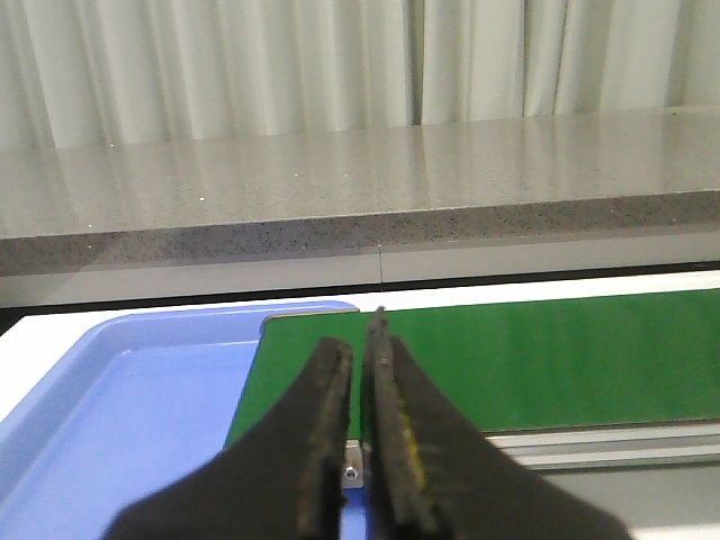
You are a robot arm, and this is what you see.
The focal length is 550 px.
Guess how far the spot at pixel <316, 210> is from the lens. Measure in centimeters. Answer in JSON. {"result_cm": 62.0}
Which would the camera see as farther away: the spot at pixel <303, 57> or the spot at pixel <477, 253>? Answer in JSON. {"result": "spot at pixel <303, 57>"}
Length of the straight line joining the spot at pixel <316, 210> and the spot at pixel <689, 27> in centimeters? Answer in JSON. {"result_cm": 95.8}
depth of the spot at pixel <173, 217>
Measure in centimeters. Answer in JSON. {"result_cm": 63.4}
